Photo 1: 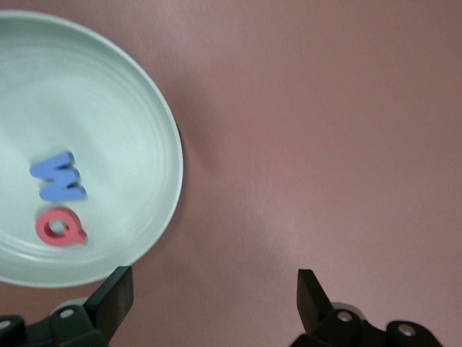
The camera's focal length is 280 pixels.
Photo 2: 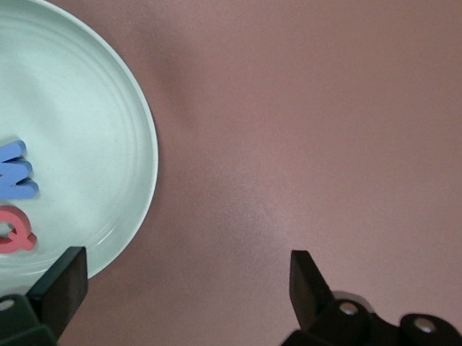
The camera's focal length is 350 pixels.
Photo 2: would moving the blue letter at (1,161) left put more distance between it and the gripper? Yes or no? yes
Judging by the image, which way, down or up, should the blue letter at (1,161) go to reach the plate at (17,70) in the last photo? up
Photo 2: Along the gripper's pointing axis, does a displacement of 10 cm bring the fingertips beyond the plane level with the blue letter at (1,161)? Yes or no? yes
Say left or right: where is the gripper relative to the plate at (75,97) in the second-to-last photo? right
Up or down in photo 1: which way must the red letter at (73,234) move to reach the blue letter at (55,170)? up
